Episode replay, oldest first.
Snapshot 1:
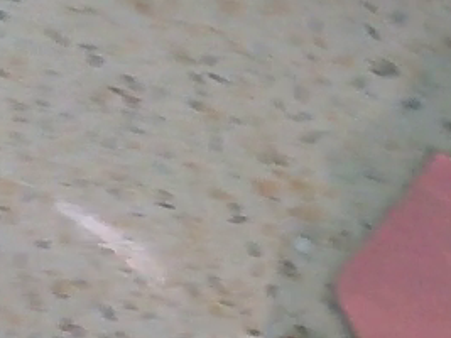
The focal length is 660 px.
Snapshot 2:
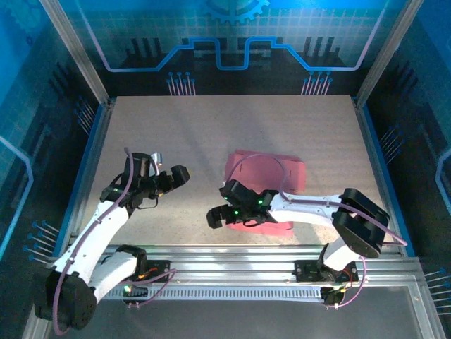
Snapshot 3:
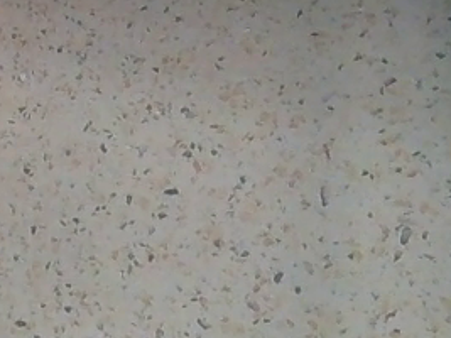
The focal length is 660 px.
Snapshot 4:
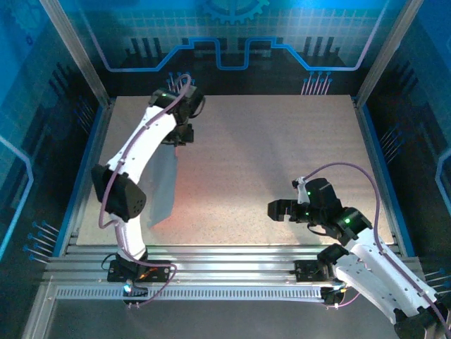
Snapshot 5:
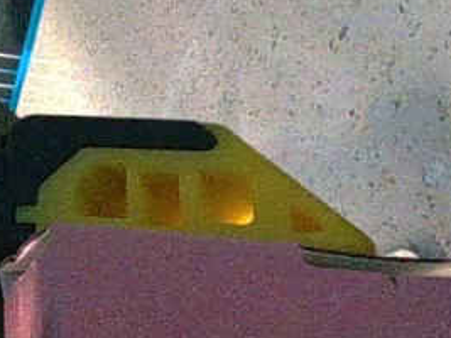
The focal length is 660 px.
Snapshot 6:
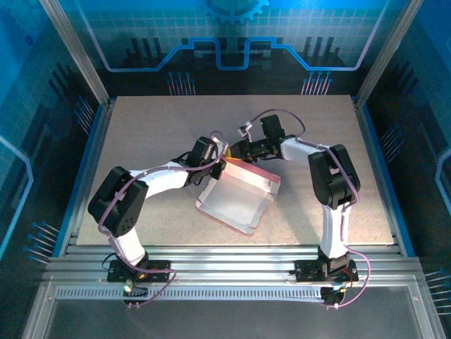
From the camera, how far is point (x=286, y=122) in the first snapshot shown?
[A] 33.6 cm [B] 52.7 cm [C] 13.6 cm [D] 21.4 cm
C
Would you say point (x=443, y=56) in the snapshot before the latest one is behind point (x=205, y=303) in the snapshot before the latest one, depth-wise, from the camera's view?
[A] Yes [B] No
A
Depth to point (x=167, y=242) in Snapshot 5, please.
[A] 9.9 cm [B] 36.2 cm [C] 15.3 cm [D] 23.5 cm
A
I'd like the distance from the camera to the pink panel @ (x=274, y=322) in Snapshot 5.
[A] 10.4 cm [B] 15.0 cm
A
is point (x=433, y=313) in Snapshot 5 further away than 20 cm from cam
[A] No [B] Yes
A
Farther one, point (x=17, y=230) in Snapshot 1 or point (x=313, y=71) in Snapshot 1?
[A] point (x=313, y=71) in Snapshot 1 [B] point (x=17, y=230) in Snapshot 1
B
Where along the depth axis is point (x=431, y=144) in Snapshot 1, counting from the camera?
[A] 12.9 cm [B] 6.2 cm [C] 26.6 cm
A
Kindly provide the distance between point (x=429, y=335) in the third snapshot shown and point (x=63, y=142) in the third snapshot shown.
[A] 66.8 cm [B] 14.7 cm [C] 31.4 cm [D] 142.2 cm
B
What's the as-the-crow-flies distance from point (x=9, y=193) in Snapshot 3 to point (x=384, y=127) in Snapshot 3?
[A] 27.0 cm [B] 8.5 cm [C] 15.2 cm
C
